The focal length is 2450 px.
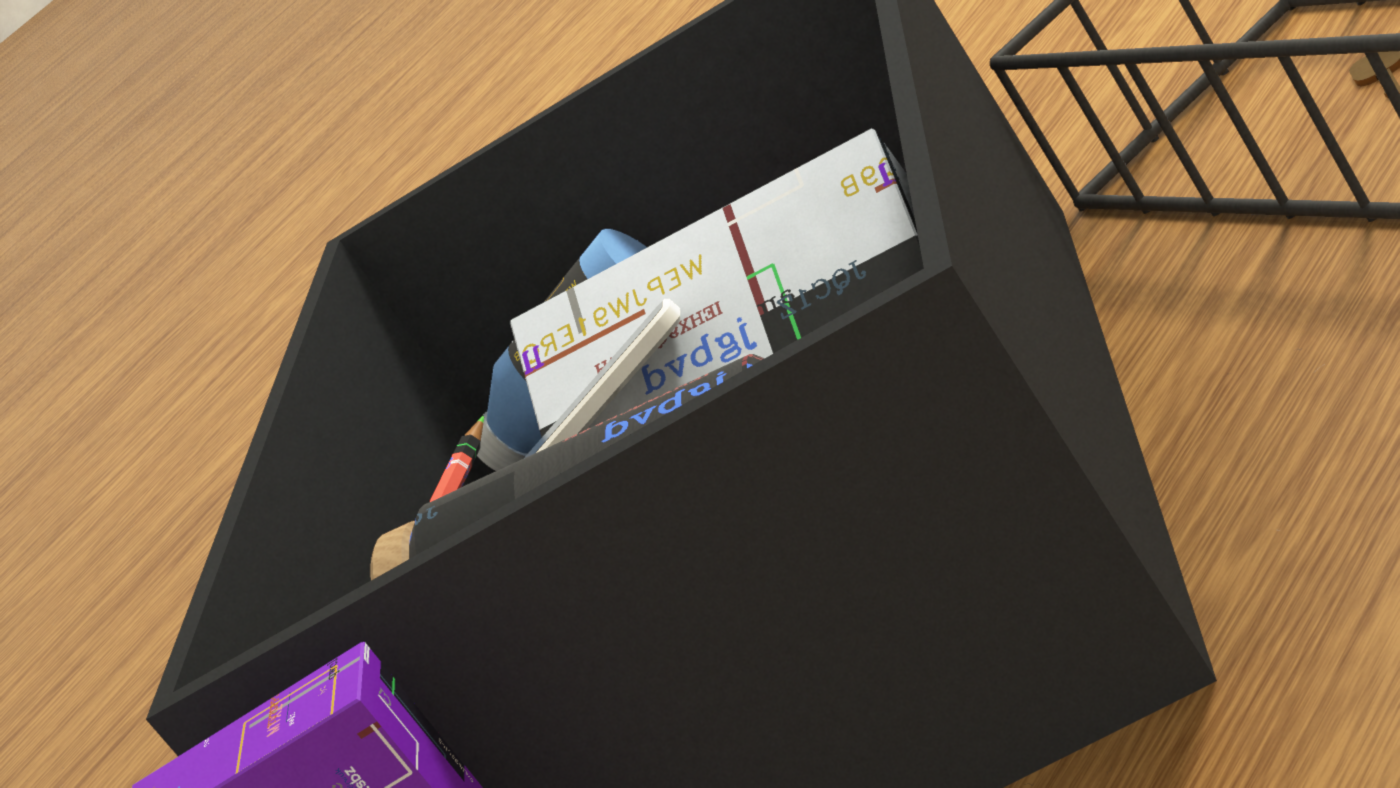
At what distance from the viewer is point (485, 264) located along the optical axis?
114.6 cm

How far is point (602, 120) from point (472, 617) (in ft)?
1.288

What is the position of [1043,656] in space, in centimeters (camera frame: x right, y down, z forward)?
(10.9, 8.3, 77.9)

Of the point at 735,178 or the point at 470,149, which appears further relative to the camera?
the point at 470,149

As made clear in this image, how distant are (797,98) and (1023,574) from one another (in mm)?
396

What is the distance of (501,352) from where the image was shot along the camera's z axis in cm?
116.6

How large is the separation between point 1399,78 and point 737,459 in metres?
0.449

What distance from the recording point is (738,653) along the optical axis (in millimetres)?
780

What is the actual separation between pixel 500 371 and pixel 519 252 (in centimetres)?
6.7

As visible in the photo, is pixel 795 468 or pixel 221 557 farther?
pixel 221 557

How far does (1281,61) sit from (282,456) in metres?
0.417

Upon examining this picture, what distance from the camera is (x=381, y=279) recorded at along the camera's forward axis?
115.0cm

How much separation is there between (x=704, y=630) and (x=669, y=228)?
0.392 metres

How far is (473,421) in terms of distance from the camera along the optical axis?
46.46 inches

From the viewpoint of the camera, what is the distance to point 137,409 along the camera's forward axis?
1.784 m

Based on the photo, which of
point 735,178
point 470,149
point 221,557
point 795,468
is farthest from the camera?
point 470,149

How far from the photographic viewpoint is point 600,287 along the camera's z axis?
3.168 ft

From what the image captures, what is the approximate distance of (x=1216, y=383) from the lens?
0.934 m

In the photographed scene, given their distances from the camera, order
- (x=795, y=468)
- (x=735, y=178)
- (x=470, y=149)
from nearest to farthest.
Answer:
(x=795, y=468)
(x=735, y=178)
(x=470, y=149)

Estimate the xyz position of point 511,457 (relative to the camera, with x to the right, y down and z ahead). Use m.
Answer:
(-0.086, 0.029, 1.120)

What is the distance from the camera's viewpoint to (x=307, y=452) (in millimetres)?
989

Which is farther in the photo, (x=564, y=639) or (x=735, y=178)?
(x=735, y=178)

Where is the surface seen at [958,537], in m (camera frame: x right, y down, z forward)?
(0.080, 0.045, 0.760)
